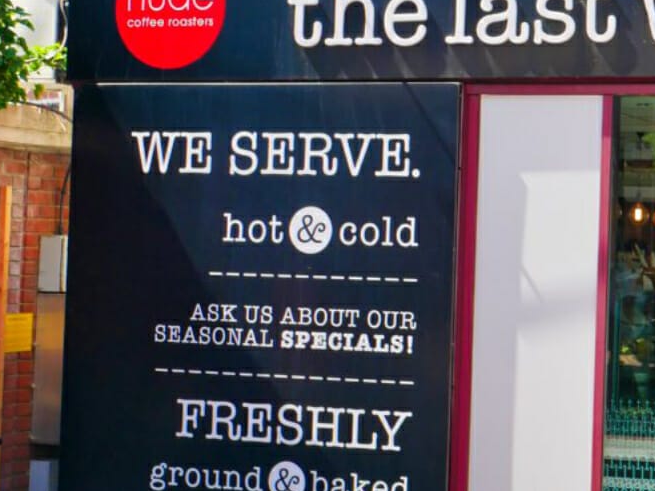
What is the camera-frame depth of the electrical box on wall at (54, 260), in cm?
896.9
